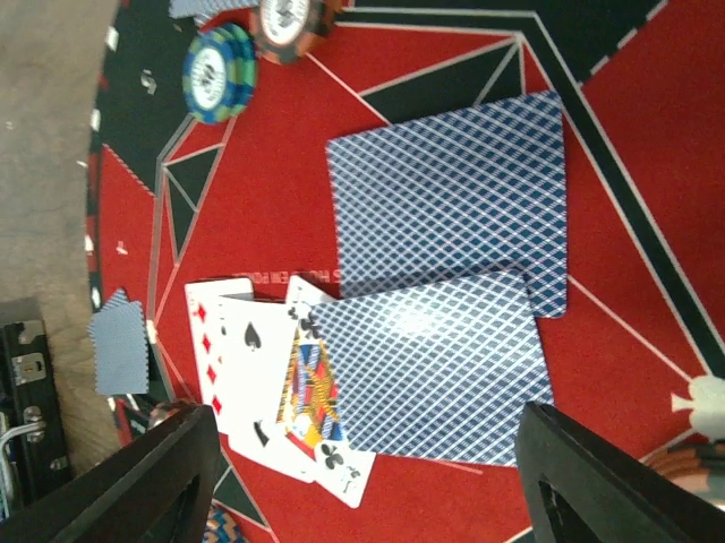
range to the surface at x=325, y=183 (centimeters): 17.6
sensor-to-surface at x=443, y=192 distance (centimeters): 14.3
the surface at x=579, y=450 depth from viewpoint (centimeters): 6.9
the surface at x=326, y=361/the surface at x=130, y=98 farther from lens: surface at x=130, y=98
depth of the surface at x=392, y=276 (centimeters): 15.9
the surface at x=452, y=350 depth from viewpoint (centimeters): 14.6
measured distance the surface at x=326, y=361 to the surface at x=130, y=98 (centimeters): 21.2
